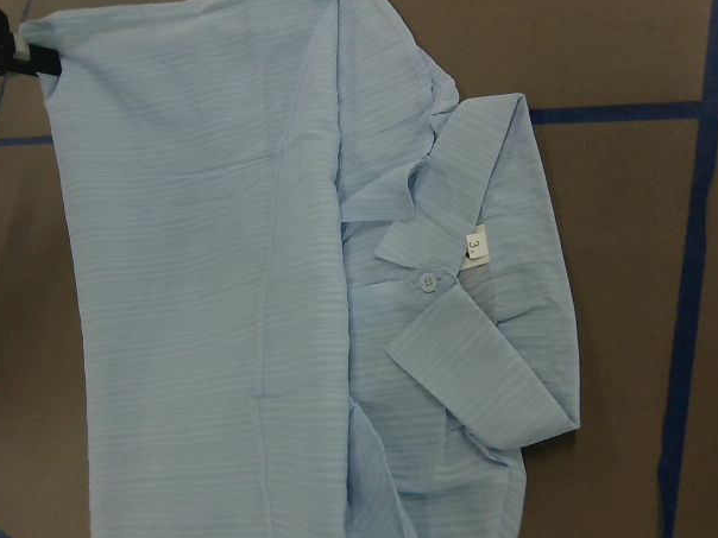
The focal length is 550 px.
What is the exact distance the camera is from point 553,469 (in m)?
0.29

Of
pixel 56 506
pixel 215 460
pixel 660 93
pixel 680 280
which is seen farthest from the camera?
pixel 56 506

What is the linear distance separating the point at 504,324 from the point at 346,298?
0.10m

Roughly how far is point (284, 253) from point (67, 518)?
11.75 inches

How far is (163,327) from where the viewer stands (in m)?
0.43

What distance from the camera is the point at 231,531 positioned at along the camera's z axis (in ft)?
1.20

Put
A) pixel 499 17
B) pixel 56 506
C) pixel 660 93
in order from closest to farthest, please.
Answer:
pixel 660 93, pixel 499 17, pixel 56 506

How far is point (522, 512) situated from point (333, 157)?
9.87 inches

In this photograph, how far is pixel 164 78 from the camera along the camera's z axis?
1.570 feet

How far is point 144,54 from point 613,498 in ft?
1.61

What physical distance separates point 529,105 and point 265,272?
0.686 ft

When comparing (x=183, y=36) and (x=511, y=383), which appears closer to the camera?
(x=511, y=383)

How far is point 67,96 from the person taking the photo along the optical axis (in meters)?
0.49

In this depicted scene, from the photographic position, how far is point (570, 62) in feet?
1.08

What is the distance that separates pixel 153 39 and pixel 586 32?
1.193 feet

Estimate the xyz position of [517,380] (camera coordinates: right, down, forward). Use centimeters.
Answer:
(8.6, 6.1, 29.8)

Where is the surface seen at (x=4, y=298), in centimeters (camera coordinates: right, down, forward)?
(-37.3, 3.1, 58.2)

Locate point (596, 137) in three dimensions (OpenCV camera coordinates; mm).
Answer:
(137, -76, 314)

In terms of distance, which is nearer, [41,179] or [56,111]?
[56,111]

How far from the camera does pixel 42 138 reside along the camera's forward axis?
2.020 feet

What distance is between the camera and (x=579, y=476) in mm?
281

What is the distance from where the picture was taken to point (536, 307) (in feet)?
0.99
